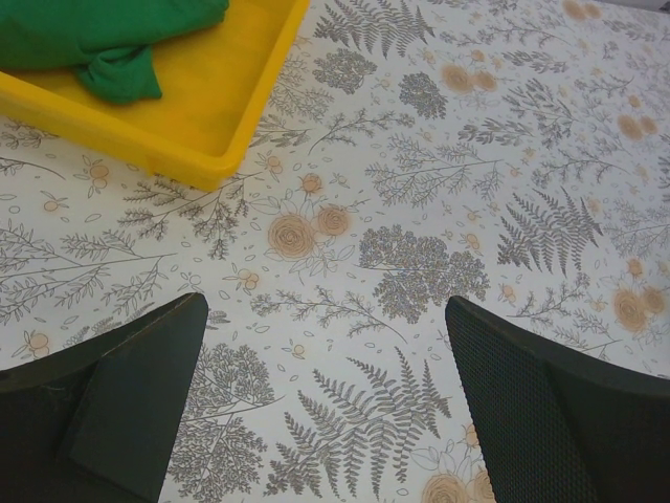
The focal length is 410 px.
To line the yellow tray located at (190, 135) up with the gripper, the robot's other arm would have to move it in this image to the right.
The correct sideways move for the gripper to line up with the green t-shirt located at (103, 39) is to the left.
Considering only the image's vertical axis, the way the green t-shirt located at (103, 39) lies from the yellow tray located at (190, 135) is up.
